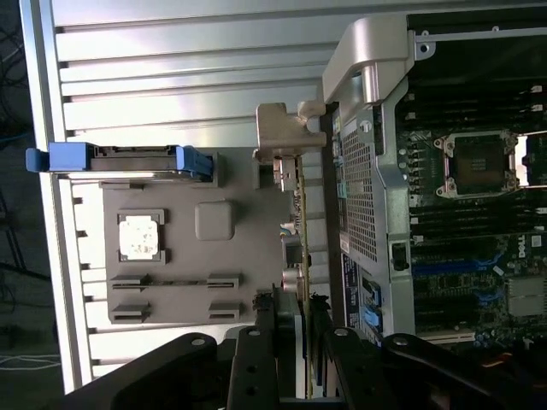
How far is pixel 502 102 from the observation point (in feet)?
1.25

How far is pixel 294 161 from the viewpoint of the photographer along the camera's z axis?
148mm

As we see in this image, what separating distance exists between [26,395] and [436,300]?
1550 mm

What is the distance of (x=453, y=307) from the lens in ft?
1.29

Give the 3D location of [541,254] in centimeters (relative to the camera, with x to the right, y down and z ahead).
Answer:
(31.9, 5.4, 39.4)

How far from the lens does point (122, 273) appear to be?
394 millimetres

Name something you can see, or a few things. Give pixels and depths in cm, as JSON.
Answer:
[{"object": "open computer case", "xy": [375, 171], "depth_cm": 25.0}, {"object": "gray tray", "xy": [171, 255], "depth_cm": 39.9}]

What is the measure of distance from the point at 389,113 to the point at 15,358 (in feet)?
5.24

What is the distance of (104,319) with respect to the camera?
0.41 metres

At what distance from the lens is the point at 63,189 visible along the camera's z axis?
400 millimetres

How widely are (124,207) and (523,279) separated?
18.77 inches

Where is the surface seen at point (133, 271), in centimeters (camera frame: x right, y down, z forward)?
(-16.3, 7.3, 39.4)

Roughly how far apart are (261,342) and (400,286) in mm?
168

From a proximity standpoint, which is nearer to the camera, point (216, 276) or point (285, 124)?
point (285, 124)

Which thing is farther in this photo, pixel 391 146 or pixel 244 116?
pixel 244 116

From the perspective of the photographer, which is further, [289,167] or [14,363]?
[14,363]

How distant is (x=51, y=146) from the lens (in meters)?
0.24

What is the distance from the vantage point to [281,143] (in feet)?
0.45
